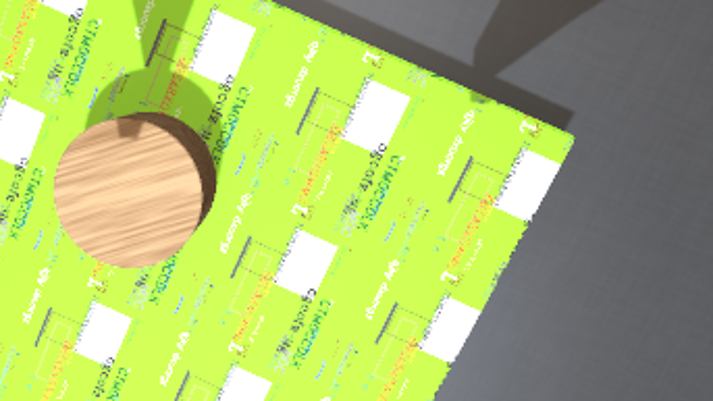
Question: Which sits further from the lens, the cylinder located at [134, 188] or the spot at pixel [599, 237]?
Answer: spot at pixel [599, 237]

Question: Which sits further from the lens, the spot at pixel [196, 223] or the spot at pixel [368, 246]?
Answer: spot at pixel [368, 246]

Question: How far from the camera would you say the spot at pixel [703, 177] is, in inches?
Answer: 10.4

Question: Quick sanity check: the spot at pixel [414, 387] more than 4 in out from the camera?
Answer: Yes.

Question: Give me the range from the camera to the spot at pixel [691, 96]. Give it in inches.
Answer: 10.2

Question: From this vantage point, how far off is the spot at pixel [71, 67], in inches?
Answer: 9.2

